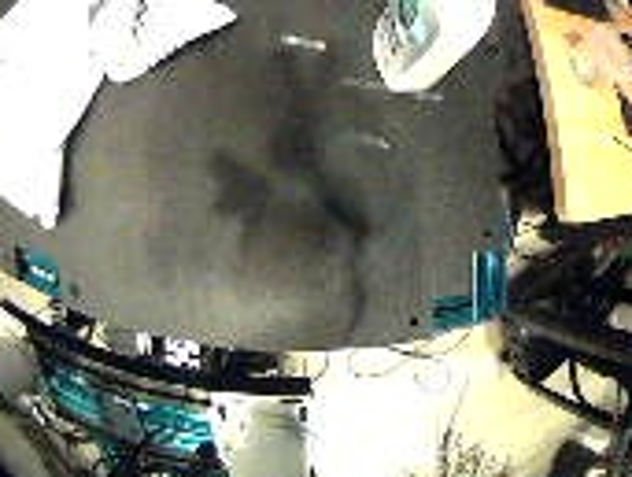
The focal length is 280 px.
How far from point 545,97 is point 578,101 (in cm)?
8.1

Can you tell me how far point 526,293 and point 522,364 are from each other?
34.9cm

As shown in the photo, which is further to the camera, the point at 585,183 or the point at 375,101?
the point at 585,183

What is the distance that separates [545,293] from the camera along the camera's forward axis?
1.091 m

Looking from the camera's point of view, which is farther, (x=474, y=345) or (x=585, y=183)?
(x=474, y=345)

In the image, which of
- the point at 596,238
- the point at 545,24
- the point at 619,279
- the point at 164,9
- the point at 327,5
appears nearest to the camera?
the point at 164,9

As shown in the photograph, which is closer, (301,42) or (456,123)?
(301,42)

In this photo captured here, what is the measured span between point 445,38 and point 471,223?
0.701ft

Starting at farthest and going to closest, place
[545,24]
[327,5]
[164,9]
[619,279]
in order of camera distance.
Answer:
[619,279] → [545,24] → [327,5] → [164,9]

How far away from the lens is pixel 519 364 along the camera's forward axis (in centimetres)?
110.0

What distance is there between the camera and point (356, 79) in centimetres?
26.5

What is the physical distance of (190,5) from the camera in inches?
8.72

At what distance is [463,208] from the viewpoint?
0.953ft

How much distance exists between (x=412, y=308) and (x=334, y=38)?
313mm

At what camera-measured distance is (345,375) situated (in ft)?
4.246

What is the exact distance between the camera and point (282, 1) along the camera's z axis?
24.8 cm

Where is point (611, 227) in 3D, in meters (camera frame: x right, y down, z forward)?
(0.976, 0.059, 0.623)

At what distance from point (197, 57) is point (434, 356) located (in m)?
1.493

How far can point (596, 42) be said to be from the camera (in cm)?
21.9

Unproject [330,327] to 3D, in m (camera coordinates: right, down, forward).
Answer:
(0.012, 0.090, 0.291)

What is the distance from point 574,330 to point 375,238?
89.8 centimetres

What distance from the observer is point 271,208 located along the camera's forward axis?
274 millimetres

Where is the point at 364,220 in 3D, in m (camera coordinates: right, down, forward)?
(0.048, -0.018, 0.282)
